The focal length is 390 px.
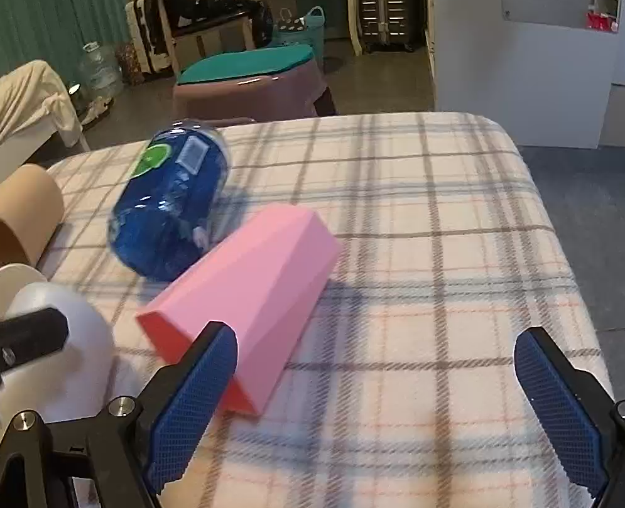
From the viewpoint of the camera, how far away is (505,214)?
23.2cm

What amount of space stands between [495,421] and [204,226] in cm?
19.1

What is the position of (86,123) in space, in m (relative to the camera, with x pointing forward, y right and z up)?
(2.101, -1.502, 0.786)

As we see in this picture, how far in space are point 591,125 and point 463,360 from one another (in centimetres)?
130.4

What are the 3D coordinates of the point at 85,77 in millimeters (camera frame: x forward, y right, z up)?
(2338, -1780, 1247)

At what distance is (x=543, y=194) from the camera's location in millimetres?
976

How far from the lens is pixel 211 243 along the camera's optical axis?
0.268 m

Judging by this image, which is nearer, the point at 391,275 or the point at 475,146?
the point at 391,275

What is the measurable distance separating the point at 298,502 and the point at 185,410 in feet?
0.293

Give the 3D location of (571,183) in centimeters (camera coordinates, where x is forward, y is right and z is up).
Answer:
(98.7, 79.2, 21.0)

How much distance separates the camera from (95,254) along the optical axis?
291 millimetres

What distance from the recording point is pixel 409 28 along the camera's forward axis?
1922mm

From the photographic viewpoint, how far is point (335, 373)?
0.597 ft

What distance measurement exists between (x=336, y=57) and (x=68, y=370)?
233.4 cm

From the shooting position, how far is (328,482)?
144 millimetres

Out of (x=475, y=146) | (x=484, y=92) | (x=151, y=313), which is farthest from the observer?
(x=484, y=92)

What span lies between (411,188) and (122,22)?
3.527 m

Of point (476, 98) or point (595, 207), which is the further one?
point (476, 98)

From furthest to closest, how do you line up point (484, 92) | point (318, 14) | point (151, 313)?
point (318, 14)
point (484, 92)
point (151, 313)

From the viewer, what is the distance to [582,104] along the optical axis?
97.3 centimetres

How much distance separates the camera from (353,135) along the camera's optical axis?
1.114 ft

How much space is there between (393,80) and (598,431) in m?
1.923

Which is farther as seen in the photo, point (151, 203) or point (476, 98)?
point (476, 98)
